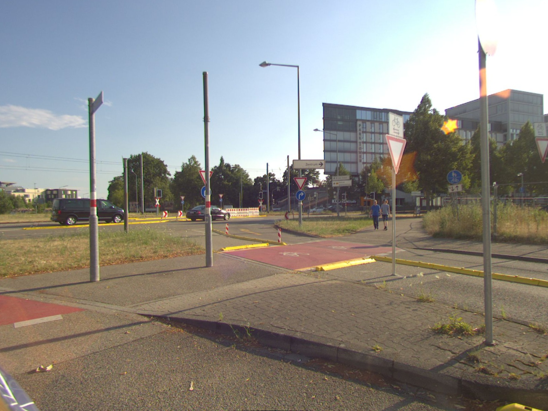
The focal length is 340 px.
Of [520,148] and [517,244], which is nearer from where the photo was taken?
[517,244]

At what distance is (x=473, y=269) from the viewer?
23.3 feet

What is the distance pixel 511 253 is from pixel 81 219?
26573 millimetres

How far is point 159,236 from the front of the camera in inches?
495

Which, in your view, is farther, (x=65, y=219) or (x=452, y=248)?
(x=65, y=219)

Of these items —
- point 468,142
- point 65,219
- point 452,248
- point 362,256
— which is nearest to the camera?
point 362,256

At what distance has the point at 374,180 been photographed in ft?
224

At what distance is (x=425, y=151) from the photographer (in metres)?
40.2

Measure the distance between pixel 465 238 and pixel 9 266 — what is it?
1440 cm

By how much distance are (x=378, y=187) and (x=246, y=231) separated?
5315cm

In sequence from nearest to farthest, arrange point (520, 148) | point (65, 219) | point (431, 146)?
point (65, 219)
point (431, 146)
point (520, 148)

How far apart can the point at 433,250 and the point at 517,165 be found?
48389 millimetres

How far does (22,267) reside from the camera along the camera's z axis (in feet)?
26.0

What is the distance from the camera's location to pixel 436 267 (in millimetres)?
7629

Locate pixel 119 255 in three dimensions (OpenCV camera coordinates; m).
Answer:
(-4.29, 1.35, 9.43)

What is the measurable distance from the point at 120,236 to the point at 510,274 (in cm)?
1344

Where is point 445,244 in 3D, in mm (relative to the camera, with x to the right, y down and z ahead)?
(5836, 1302, 11732)

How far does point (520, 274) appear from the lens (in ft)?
21.0

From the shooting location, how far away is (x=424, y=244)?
12.1 meters

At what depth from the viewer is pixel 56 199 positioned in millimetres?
24487

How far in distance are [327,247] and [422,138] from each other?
33.4 metres

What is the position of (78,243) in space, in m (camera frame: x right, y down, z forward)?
(-7.40, 1.39, 12.82)

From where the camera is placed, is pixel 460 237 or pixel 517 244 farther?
pixel 460 237
